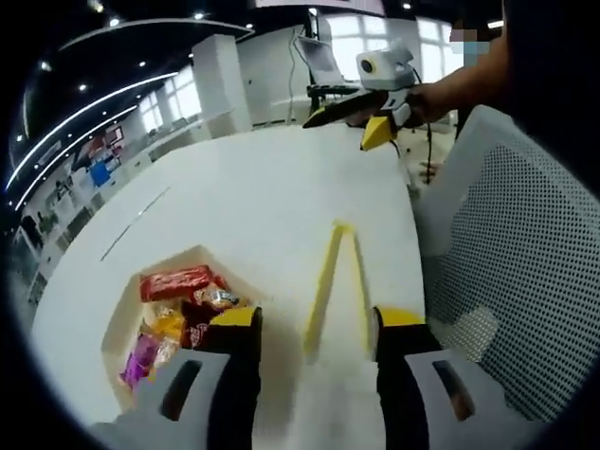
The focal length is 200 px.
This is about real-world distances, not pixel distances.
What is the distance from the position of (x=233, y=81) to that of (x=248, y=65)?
0.95m

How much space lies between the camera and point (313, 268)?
0.669 feet

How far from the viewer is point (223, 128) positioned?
3447 mm

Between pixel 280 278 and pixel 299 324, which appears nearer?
pixel 299 324

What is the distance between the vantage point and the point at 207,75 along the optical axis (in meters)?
2.95

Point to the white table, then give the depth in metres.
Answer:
(252, 188), 0.366 metres

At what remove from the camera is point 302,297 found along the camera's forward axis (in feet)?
0.59

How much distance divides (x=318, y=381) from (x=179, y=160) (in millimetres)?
894

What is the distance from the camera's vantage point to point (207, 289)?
17.0 cm

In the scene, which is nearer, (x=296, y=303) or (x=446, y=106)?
(x=296, y=303)

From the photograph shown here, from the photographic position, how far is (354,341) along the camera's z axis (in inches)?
5.41

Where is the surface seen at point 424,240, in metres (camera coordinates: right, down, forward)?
(0.151, 0.019, 0.211)

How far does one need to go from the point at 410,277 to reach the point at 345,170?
24.7cm

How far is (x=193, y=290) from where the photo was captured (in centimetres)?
17.4

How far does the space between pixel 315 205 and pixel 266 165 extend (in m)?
0.21

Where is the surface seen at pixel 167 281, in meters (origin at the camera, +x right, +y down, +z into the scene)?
(-0.139, 0.059, 0.169)

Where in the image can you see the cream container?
(123, 315)

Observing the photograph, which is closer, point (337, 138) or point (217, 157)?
point (337, 138)

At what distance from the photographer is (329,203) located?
28.7 centimetres
